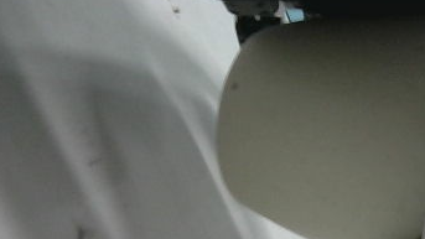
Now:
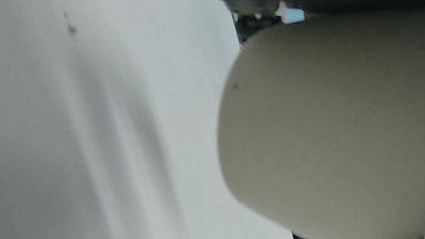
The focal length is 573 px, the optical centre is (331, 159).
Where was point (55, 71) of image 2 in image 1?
[167, 47]
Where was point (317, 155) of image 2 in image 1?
moved
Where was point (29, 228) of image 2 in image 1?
[182, 184]
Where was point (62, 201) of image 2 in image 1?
[199, 162]
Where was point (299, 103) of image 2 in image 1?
moved
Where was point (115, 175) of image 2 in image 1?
hidden
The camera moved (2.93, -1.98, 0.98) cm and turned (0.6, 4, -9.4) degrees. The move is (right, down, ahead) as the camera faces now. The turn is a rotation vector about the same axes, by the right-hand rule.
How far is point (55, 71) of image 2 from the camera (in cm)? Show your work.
Same point in image 1: (167, 47)
Lens distortion: small
Without the rotation = (167, 47) rotated by (-0.6, -4, 9.4) degrees = (144, 22)
Disparity in x = 144 − 55 = 89 px
Pixels from centre = 144 − 331 = -187 px
Depth = (focal length × move right − pixels from centre × move ahead) ÷ disparity = (573 × 2.93 − (-187) × 0.98) ÷ 89 = (1678.89 − (-183.26)) ÷ 89 = 1862.15 ÷ 89 = 20.9 cm
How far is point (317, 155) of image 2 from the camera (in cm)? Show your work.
Same point in image 1: it moved, so can't triangulate
Depth by eye ≈ 11.3 cm
